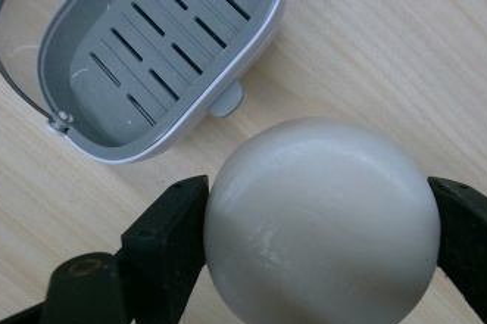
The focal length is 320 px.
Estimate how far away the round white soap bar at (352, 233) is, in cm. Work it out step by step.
Physical size ≈ 6.1 cm
Opposite edges: (205, 233), (439, 233)
Size in pixels = 439 − 205 = 234 px
Distance = focal length × physical size ÷ size in pixels = 320 × 6.1 ÷ 234 = 8.3 cm
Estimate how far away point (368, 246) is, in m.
0.079
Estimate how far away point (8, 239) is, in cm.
20.3
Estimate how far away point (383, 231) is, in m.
0.078
